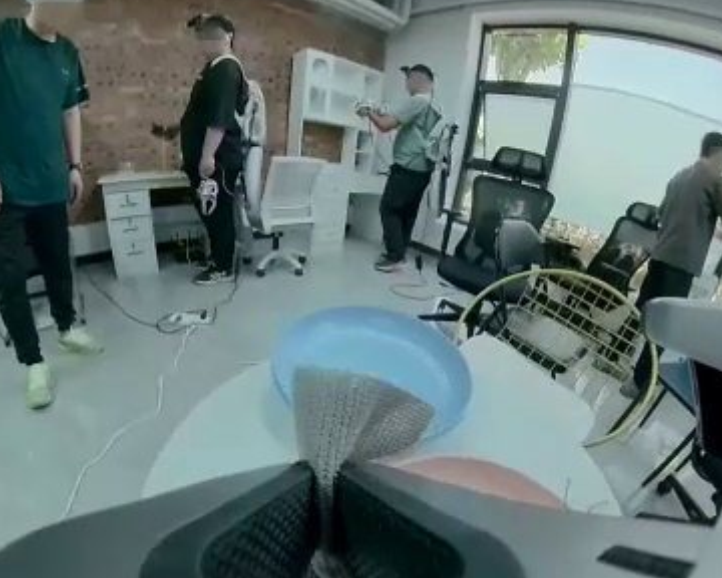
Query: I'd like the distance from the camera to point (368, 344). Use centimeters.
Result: 43.6
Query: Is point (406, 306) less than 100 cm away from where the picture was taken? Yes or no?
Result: No
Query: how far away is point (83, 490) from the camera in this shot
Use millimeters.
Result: 588
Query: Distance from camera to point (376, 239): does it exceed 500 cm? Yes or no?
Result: No
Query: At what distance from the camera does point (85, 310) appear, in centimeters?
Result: 138.1
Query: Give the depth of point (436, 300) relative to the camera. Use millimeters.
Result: 2230
